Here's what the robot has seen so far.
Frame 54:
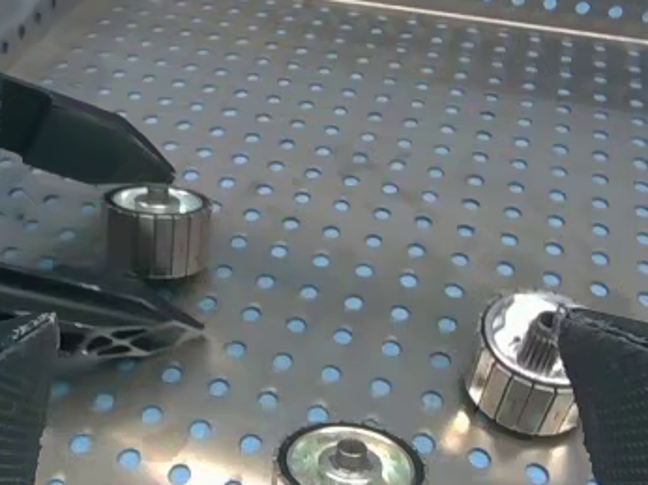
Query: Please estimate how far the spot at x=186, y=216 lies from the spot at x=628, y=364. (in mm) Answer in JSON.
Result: {"value_mm": 186}
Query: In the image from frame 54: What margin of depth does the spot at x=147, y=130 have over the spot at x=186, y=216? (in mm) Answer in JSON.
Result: {"value_mm": 69}
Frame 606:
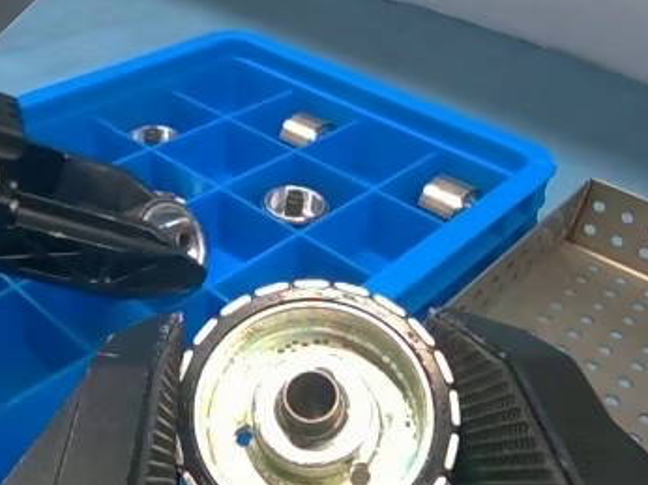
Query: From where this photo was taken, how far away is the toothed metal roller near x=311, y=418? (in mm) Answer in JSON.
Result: {"value_mm": 84}
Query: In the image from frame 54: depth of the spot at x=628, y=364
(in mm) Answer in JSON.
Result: {"value_mm": 91}
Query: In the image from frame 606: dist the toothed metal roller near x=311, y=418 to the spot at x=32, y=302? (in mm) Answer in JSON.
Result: {"value_mm": 227}
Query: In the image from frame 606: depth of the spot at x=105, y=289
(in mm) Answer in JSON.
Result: {"value_mm": 257}
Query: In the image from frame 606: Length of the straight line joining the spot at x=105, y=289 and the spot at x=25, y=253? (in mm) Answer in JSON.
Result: {"value_mm": 33}
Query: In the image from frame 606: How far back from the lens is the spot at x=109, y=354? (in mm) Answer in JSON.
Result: {"value_mm": 81}
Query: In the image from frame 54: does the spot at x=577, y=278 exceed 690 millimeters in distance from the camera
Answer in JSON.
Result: {"value": false}
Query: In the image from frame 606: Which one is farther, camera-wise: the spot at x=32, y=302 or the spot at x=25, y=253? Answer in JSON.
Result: {"value": "spot at x=32, y=302"}
